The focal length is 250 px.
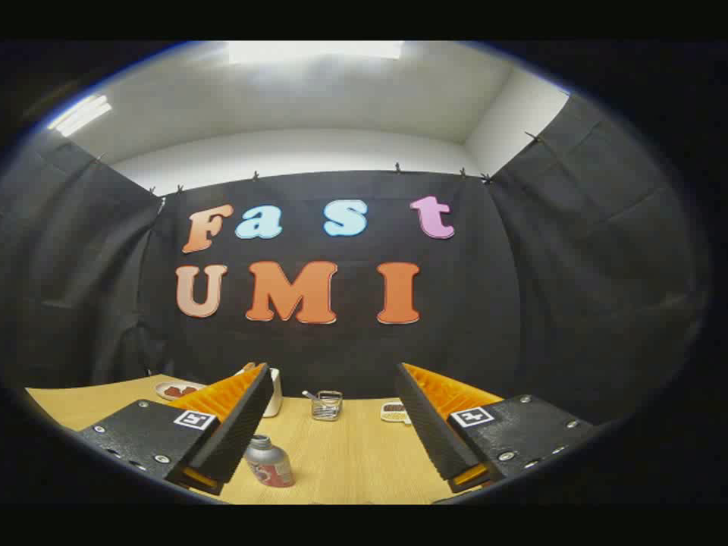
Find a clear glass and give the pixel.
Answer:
(326, 405)

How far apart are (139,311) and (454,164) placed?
2541 mm

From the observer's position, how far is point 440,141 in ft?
6.401

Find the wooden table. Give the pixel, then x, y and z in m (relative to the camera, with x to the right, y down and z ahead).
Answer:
(350, 462), at (-0.006, 0.465, 0.380)

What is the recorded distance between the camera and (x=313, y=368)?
2.811ft

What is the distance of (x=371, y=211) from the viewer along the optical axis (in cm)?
104.6

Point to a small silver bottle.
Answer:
(269, 461)

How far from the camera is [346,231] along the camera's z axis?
39.80 inches

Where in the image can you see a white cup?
(277,394)

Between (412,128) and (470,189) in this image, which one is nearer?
(470,189)

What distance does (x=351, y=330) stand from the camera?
90.2 cm

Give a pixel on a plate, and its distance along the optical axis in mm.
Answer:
(180,387), 653 mm

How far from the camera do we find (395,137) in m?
1.889

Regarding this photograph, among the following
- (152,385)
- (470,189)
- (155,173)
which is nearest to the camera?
(152,385)

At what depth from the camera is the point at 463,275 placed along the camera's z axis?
98.7 centimetres

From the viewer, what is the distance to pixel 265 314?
0.902 metres

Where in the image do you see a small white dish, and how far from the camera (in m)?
(394, 412), 0.675 m

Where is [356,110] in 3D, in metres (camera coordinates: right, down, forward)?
(0.008, -1.583, 1.671)

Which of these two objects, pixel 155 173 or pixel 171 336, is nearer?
pixel 171 336

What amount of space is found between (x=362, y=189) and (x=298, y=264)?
496 millimetres

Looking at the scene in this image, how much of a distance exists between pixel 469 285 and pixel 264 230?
911 millimetres

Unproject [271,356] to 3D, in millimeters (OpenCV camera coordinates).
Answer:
(-351, 370, 861)

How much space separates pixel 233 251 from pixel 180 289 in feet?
1.121
